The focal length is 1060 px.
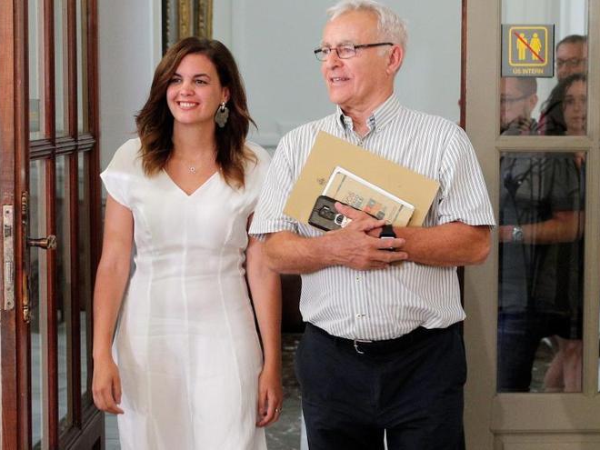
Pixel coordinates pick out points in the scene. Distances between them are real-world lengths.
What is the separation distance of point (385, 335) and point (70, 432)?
48.7 inches

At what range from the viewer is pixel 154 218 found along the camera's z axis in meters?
2.71

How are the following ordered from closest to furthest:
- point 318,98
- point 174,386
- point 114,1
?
point 174,386 → point 114,1 → point 318,98

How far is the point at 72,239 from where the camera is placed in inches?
124

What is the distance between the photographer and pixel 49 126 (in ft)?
9.26

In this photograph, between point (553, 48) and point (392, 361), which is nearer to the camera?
point (392, 361)

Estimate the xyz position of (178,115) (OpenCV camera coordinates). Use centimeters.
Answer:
(-31, -28, 269)

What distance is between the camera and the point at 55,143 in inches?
114

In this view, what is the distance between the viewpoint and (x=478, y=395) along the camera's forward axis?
3163mm

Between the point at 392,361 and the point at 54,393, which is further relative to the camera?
the point at 54,393

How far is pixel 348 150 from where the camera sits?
2308mm

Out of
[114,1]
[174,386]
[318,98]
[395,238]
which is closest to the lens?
[395,238]

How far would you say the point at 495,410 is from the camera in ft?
10.4

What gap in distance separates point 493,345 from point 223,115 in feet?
3.52

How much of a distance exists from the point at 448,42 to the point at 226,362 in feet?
18.0

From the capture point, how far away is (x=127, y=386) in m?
2.77

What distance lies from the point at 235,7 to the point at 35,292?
17.5 feet

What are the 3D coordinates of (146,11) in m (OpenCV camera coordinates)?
(-0.79, -1.10, 5.48)

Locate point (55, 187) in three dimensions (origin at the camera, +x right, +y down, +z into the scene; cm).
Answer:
(-67, -10, 292)

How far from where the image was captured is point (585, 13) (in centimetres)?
306

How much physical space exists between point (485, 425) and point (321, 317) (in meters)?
0.99

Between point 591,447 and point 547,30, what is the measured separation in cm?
124

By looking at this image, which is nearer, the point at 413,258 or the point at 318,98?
the point at 413,258
